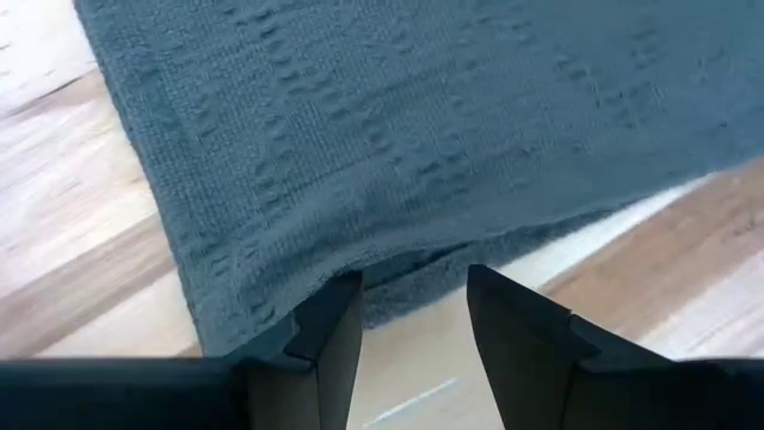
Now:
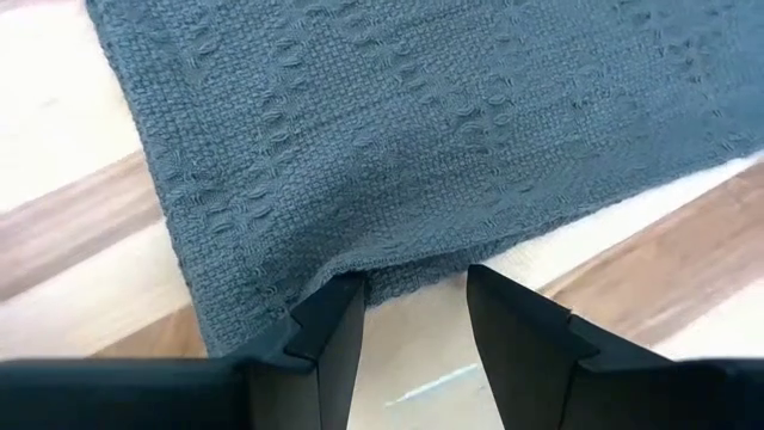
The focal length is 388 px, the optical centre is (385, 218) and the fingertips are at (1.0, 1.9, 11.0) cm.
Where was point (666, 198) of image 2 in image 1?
[603, 232]
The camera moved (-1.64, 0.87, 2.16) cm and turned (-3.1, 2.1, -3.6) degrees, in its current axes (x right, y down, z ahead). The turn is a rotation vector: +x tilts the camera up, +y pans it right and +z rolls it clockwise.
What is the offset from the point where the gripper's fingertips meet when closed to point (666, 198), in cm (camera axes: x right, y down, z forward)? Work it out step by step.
In image 1: (603, 232)
Lens distortion: small
With the camera's turn undone = (603, 232) rotated by (3.1, -2.1, 3.6) degrees = (584, 224)
Shift in x = 584 - 666 = -82 px
Pixels from centre = 584 - 385 = 199 px
Depth = (focal length · move right - pixels from centre · move ahead) / shift = (388 · (-1.64) - 199 · 2.16) / (-82) = (-636.32 - 429.84) / (-82) = -1066.16 / (-82) = 13.0 cm
Right of the camera ≈ 9.6 cm
Down from the camera ≈ -0.7 cm
Offset = (right, down, depth) - fingertips = (9.6, -0.7, 13.0) - (1.0, 1.9, 11.0) = (8.6, -2.6, 2.0) cm
If I closed now, would that point be between the fingertips? no
